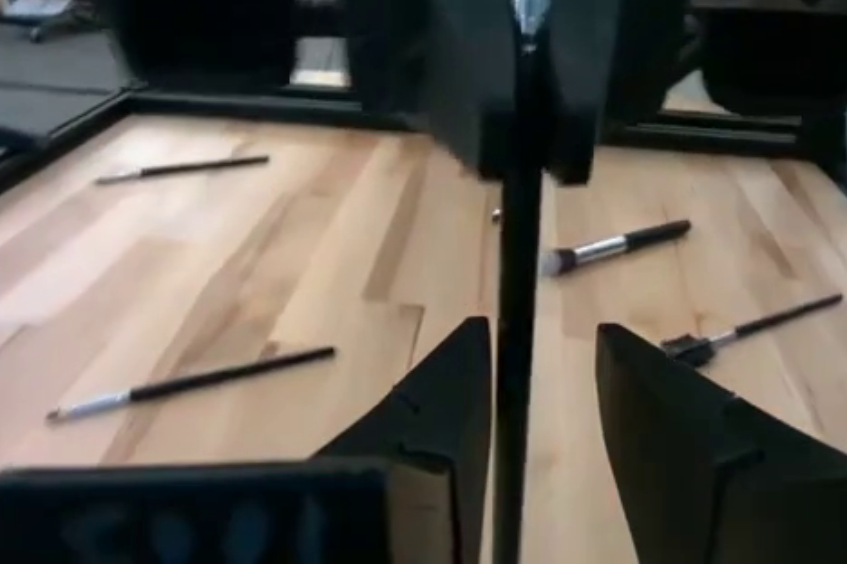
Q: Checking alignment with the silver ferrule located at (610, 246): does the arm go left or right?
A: Right
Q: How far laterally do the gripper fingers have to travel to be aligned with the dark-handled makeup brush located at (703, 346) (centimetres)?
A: Right by 11.4 cm
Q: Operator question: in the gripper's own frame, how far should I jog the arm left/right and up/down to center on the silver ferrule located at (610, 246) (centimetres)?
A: Right by 7.3 cm, then down by 9.5 cm
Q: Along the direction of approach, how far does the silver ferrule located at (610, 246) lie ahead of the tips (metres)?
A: About 0.313 m
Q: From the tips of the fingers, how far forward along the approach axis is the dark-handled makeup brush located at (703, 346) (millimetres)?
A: About 216 mm
